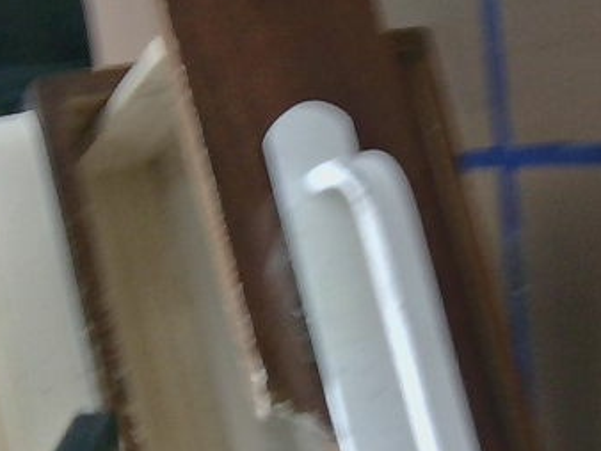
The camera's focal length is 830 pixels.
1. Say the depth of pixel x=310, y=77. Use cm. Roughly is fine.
The depth is 24 cm.
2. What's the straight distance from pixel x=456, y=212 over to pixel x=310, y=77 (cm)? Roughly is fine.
7 cm or so.
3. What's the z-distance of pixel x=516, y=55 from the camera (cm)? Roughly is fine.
It's roughly 40 cm from the lens.
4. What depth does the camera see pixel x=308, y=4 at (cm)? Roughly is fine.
24 cm from the camera.
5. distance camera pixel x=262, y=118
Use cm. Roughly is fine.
Estimated at 23 cm.
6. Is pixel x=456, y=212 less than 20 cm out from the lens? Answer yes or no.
no
